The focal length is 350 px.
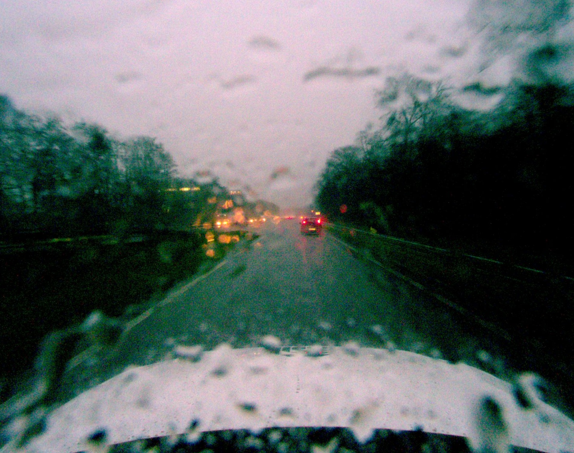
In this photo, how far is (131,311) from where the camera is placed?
6052 millimetres

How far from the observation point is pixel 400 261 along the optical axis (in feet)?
35.5

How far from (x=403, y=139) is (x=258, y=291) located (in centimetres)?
3404

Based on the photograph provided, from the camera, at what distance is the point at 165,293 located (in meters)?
7.24

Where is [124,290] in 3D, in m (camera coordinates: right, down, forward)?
(-3.38, 1.30, 7.50)

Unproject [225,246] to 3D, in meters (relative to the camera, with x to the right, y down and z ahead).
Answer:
(-3.00, 0.99, 17.69)

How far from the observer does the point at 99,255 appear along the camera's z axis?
12.9 meters

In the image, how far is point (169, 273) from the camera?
9918 mm

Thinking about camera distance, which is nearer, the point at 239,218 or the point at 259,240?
the point at 259,240

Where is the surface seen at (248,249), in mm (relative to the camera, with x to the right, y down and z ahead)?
(-1759, 1065, 16620)

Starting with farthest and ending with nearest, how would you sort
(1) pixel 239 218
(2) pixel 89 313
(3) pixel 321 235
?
(1) pixel 239 218
(3) pixel 321 235
(2) pixel 89 313

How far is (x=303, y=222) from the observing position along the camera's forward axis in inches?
1071

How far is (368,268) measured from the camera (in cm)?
1495

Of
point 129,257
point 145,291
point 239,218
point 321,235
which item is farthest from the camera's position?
point 239,218

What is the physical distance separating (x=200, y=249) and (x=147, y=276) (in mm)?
7058

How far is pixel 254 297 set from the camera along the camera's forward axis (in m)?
6.84

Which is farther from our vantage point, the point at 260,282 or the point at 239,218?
the point at 239,218

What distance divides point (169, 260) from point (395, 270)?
7871 mm

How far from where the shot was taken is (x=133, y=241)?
16534 millimetres

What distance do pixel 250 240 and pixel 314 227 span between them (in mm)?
5909

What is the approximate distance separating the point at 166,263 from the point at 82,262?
8.80 feet

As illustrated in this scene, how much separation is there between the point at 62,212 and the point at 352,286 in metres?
10.4

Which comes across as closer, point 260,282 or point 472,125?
point 260,282
